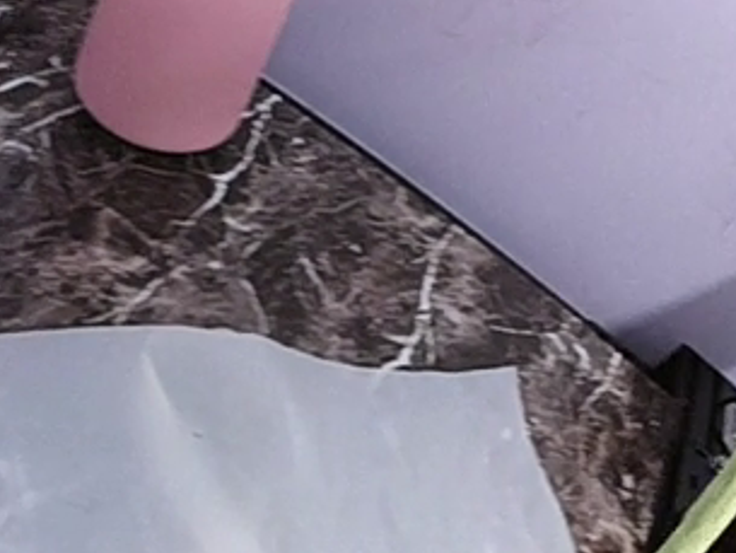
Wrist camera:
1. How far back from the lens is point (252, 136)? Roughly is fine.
606 millimetres
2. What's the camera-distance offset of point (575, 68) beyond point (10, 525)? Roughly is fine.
289 millimetres
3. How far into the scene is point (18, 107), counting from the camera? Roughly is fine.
513 millimetres
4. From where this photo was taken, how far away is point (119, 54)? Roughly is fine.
491 millimetres
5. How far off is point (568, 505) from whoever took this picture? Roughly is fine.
518 millimetres
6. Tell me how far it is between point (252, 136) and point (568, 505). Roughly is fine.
344 millimetres
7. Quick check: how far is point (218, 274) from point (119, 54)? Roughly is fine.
153 millimetres
